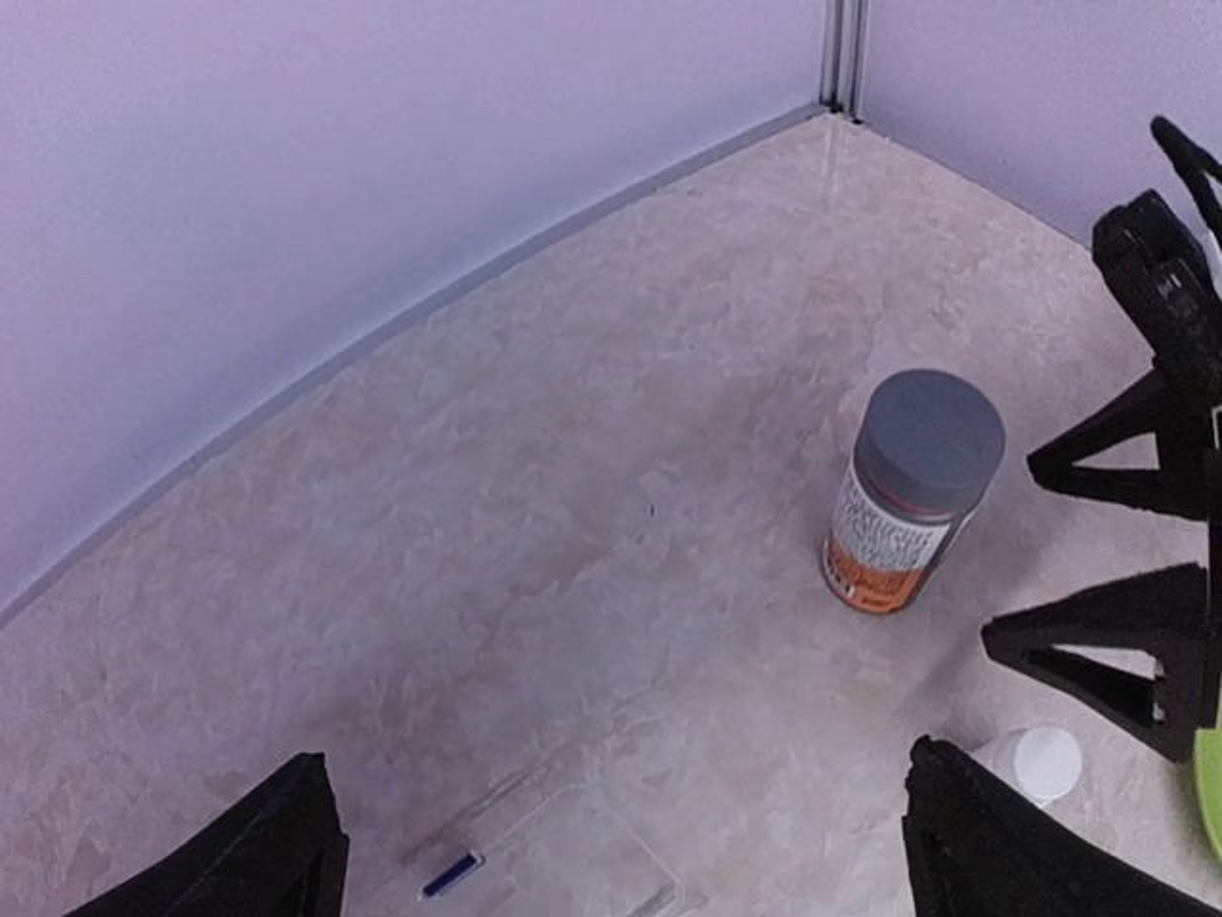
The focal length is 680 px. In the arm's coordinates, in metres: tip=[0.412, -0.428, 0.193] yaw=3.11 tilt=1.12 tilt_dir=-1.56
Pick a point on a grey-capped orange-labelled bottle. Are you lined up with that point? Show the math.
Grey-capped orange-labelled bottle: pixel (930, 440)
Going straight down, the gripper lands at: (660, 864)
Error right in the picture ≈ 0.099 m
Error up in the picture ≈ 0.114 m
Picture right, in the arm's axes = (cos(yaw), sin(yaw)) = (cos(3.11), sin(3.11)) = (-1.000, 0.032)
Picture up, in the arm's axes = (-sin(yaw), cos(yaw)) = (-0.032, -1.000)
Move = error right × picture right + error up × picture up = 0.099 × (-1.000, 0.032) + 0.114 × (-0.032, -1.000) = (-0.103, -0.111) m
New position = tip + move = (0.412, -0.428) + (-0.103, -0.111) = (0.309, -0.539) m
Distance to move = √((-0.103)² + (-0.111)²) = 0.151 m
Lined up (within 0.02 m)? 0.151 ≥ 0.02, so no
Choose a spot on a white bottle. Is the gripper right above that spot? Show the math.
White bottle: pixel (1037, 759)
Going straight down, the gripper lands at: (660, 864)
Error right in the picture ≈ 0.134 m
Error up in the picture ≈ 0.013 m
Picture right, in the arm's axes = (cos(yaw), sin(yaw)) = (cos(3.11), sin(3.11)) = (-1.000, 0.032)
Picture up, in the arm's axes = (-sin(yaw), cos(yaw)) = (-0.032, -1.000)
Move = error right × picture right + error up × picture up = 0.134 × (-1.000, 0.032) + 0.013 × (-0.032, -1.000) = (-0.134, -0.009) m
New position = tip + move = (0.412, -0.428) + (-0.134, -0.009) = (0.278, -0.437) m
Distance to move = √((-0.134)² + (-0.009)²) = 0.134 m
Lined up (within 0.02 m)? 0.134 ≥ 0.02, so no
